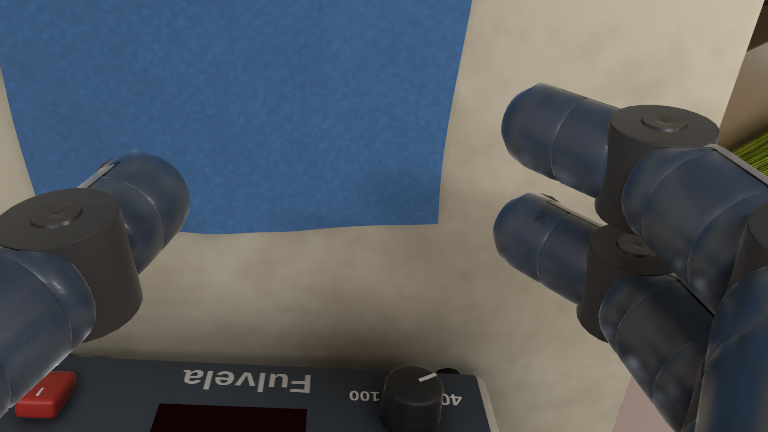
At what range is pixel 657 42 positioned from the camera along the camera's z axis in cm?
22.7

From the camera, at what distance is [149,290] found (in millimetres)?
262

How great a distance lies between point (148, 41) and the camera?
8.54 inches

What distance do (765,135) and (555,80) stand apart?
70.1 cm

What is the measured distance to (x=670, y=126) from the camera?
3.93 inches

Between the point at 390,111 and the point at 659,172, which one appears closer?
the point at 659,172

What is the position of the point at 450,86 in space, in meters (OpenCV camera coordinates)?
(0.023, -0.045, 0.229)

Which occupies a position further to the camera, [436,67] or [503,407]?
[503,407]

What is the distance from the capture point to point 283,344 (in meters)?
0.278

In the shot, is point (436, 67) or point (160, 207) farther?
point (436, 67)

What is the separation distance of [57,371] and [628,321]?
0.224m

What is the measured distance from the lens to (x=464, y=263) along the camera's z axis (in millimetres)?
265

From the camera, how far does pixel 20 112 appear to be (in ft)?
0.738

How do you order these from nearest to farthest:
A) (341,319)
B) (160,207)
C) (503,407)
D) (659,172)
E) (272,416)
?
(659,172) → (160,207) → (272,416) → (341,319) → (503,407)

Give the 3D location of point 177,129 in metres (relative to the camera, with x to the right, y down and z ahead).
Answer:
(-0.073, -0.030, 0.232)

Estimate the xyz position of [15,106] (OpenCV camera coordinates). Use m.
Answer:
(-0.125, -0.037, 0.224)

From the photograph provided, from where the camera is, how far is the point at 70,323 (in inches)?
3.75

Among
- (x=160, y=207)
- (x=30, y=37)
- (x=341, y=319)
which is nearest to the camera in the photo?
(x=160, y=207)

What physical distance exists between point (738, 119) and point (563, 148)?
82.3cm

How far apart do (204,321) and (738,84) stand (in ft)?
2.469

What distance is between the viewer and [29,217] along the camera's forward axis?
10.1cm
